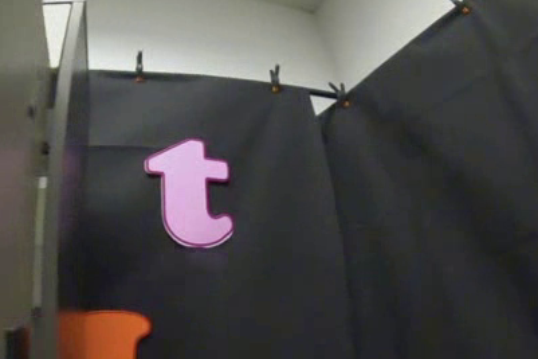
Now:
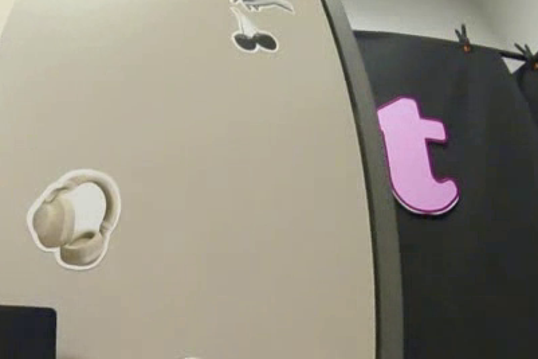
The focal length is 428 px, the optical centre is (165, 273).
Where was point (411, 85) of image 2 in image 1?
[204, 127]
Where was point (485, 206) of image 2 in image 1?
[260, 238]
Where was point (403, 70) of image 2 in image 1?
[201, 113]
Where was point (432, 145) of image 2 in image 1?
[213, 184]
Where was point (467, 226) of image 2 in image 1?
[239, 257]
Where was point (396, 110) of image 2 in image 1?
[181, 152]
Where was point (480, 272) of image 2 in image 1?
[245, 299]
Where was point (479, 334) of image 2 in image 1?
[242, 355]
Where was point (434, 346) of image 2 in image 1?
out of view
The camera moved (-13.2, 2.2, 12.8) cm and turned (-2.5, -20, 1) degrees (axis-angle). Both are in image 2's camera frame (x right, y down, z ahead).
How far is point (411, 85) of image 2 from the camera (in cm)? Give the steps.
Match in image 1: (204, 127)
Lens distortion: too large to triangulate
Depth by eye ≈ 74.4 cm
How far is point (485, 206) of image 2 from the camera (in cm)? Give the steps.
Match in image 1: (260, 238)
Lens distortion: too large to triangulate
Depth by eye ≈ 64.9 cm
